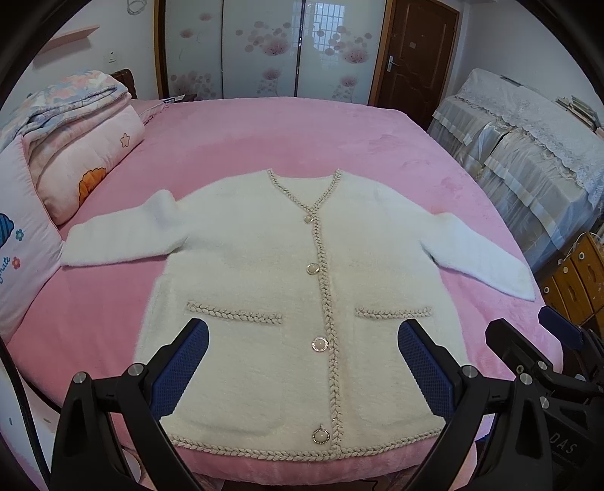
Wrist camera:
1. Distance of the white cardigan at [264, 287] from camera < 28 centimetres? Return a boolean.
false
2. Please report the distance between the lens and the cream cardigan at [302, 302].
35.5 centimetres
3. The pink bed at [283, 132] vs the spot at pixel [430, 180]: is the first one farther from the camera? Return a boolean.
true
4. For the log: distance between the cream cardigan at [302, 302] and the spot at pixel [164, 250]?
28.4 centimetres
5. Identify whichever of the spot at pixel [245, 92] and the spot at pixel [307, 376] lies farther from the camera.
the spot at pixel [245, 92]
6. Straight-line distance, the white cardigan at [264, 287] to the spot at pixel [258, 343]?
9.3 centimetres
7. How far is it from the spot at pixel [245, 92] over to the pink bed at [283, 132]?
148.0 centimetres
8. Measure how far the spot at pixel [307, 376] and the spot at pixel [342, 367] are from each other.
5.1 centimetres
